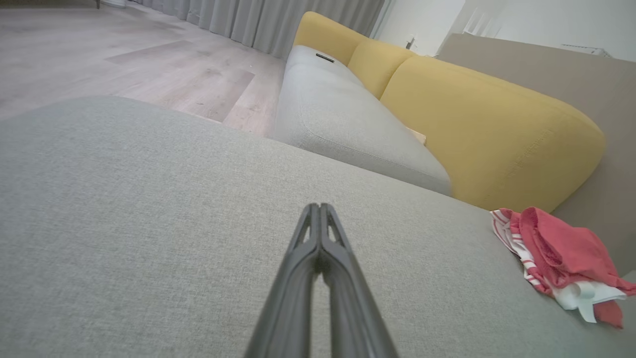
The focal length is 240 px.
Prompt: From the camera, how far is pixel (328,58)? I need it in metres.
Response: I'd estimate 1.947 metres.

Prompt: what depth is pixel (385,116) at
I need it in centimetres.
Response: Its depth is about 103.5 centimetres.

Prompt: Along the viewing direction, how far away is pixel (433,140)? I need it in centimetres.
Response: It's roughly 101.3 centimetres from the lens.

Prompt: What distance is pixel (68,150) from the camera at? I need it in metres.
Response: It's 0.234 metres away.

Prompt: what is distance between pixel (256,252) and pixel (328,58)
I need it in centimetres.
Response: ~206.5 centimetres

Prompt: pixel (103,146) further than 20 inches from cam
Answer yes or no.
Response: no

